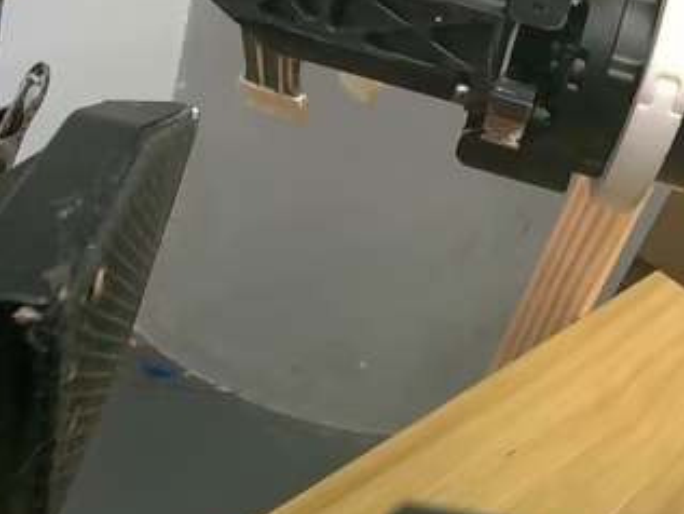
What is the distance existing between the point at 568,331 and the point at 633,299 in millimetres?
66

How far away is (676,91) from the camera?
0.164 m

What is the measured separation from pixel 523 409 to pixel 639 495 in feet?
0.256

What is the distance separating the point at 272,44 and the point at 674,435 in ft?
1.265

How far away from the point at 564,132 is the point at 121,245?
0.123m

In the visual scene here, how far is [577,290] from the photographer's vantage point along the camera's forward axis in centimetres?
57.0

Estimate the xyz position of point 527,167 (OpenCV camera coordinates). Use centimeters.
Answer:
(4.1, -2.0, 18.4)

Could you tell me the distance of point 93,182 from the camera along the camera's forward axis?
7.3 centimetres

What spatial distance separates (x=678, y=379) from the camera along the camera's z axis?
1.685 ft

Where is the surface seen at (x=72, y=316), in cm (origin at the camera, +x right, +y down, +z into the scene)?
(-2.0, 0.4, 6.4)

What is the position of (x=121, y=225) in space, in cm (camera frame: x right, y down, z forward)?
(-1.8, -0.3, 7.2)

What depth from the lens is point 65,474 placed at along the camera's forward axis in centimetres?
7.5

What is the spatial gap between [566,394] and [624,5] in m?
0.369

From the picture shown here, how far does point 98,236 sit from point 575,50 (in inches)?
4.81

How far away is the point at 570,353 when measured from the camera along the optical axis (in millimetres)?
531

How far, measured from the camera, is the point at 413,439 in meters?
0.465

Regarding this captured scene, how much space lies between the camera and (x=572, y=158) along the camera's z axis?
0.179 m

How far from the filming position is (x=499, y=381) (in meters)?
0.505
